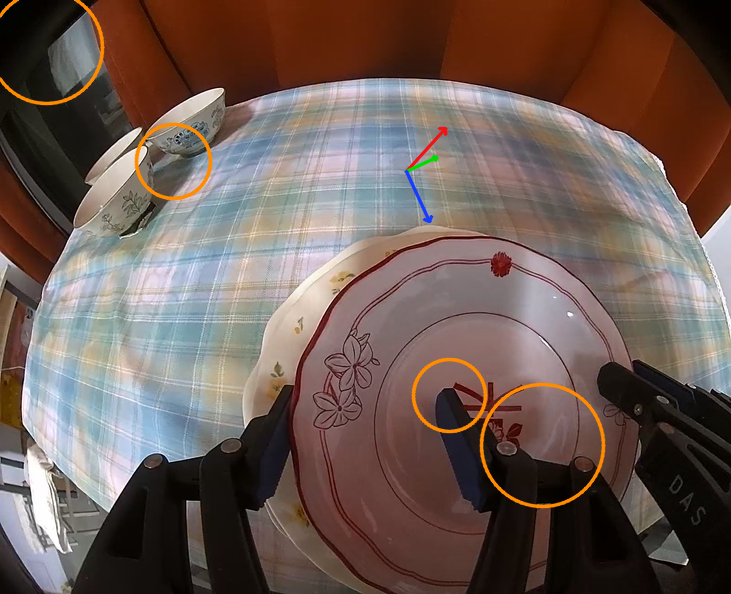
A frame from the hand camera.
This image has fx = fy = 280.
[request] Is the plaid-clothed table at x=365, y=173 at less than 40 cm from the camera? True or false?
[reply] True
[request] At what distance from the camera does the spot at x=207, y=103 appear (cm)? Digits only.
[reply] 25.9
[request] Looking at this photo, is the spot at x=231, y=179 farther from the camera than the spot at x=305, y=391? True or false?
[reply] True
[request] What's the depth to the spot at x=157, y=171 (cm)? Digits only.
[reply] 28.2
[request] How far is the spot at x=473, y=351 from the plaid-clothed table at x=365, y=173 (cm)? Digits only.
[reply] 18.7
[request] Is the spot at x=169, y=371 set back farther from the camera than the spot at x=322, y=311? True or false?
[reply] True
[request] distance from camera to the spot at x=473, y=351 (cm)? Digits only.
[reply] 13.3
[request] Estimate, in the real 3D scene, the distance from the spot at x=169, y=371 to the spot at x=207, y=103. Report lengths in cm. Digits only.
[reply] 36.3
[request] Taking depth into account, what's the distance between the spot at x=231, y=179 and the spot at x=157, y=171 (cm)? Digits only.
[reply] 18.3
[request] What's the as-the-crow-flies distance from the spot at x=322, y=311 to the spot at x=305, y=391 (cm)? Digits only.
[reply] 4.8
